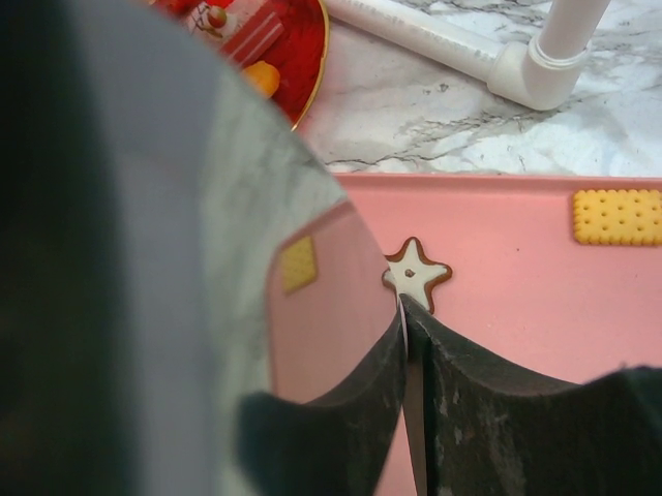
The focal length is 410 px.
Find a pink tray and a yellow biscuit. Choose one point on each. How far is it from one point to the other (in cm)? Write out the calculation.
Pink tray: at (571, 310), depth ≈ 22.9 cm
Yellow biscuit: at (610, 217), depth ≈ 23.3 cm
Gap in the image plane ≈ 5.9 cm
Depth gap = 23.3 - 22.9 = 0.4 cm
Total distance = √(gap in the image plane² + depth gap²) = √(5.9² + 0.4²) = 5.9 cm
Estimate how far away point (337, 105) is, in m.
0.312
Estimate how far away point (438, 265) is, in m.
0.248
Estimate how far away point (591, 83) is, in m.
0.273
